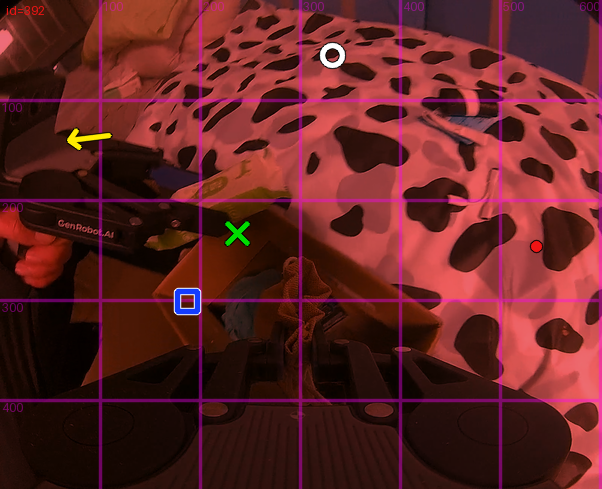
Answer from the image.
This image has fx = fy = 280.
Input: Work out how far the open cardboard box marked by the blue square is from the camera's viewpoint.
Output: 33.7 cm
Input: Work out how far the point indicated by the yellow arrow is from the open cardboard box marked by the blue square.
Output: 23.9 cm
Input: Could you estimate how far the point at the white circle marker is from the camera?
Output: 45.2 cm
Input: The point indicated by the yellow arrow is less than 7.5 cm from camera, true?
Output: no
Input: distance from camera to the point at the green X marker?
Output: 34.4 cm
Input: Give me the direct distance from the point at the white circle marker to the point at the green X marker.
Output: 41.9 cm
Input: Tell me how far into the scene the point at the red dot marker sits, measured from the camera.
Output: 20.7 cm
